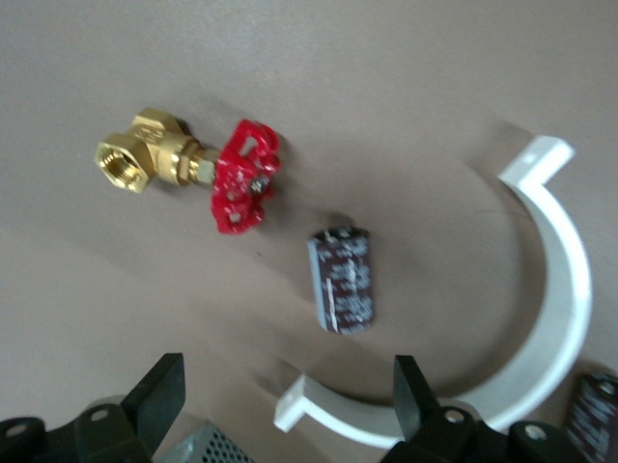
Still short of the white curved bracket after the jaws advance 1.2 centimetres straight ahead? Reply YES or NO.

YES.

In 3D, how far are the fingertips from the dark brown electrolytic capacitor seen at (338, 250), in centimetres?

6.0 centimetres.

left or right to line up w/ the white curved bracket?

Right.

